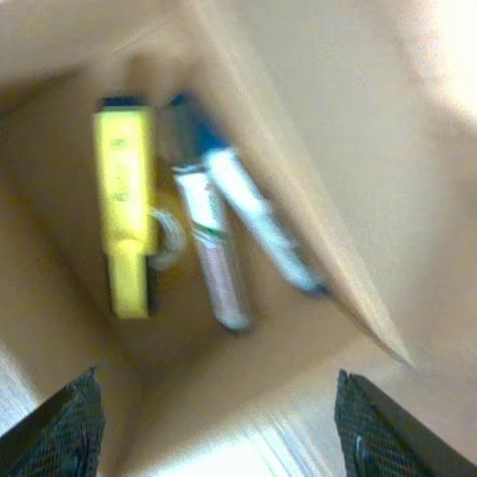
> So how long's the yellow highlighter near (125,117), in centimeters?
12.5 centimeters
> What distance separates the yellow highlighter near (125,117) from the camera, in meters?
0.225 meters
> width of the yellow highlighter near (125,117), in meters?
0.028 meters
